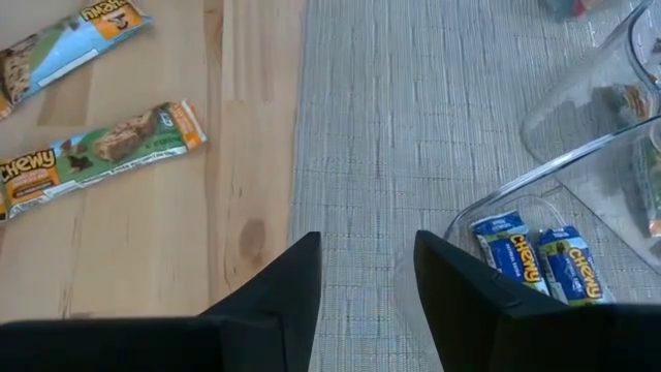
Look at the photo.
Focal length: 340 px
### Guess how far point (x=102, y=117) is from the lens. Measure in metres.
0.238 m

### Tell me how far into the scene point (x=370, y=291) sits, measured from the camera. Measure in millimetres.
226 mm

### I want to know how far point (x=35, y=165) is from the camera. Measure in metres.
0.210 m

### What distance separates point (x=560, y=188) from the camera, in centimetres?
26.5 cm

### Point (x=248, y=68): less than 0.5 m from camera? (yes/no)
yes

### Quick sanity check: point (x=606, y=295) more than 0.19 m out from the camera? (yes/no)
yes

